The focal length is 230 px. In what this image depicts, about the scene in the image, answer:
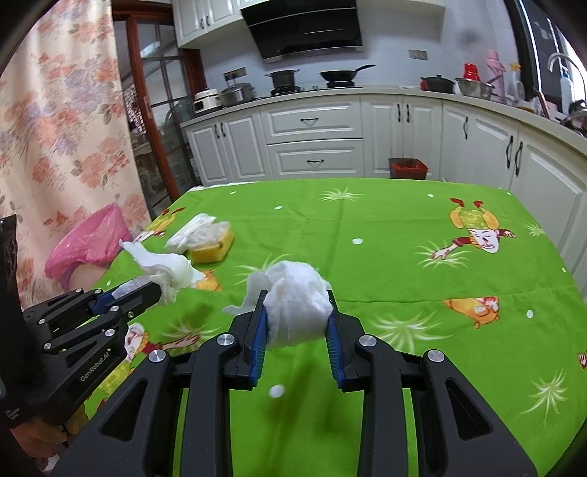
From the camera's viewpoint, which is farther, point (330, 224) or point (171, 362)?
point (330, 224)

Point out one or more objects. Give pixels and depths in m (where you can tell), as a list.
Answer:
- pink-lined bin (91, 242)
- green cartoon tablecloth (403, 264): 0.234 m
- floral curtain (66, 121)
- balled white tissue (297, 308): 0.102 m
- yellow sponge (214, 247): 0.282 m

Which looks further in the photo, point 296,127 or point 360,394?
point 296,127

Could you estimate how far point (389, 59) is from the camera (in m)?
1.346

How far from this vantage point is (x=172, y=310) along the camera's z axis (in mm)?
235

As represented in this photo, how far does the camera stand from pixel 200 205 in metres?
0.456

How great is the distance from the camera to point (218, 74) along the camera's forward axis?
1777mm

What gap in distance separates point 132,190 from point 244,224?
1.935 feet

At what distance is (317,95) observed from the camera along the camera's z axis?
4.272ft

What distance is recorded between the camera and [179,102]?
5.758ft

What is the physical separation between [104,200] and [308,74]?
1910 millimetres

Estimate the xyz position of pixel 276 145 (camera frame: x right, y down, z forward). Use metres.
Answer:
(-0.141, -0.745, 1.629)

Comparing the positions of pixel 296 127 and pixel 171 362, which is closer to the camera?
pixel 171 362

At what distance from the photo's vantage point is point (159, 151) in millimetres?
1611

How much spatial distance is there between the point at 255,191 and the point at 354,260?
0.281 m

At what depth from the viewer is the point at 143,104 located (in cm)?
129.8

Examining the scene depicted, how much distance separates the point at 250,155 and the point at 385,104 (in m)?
1.109

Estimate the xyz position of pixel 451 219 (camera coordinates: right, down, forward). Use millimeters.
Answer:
(235, -35, 280)
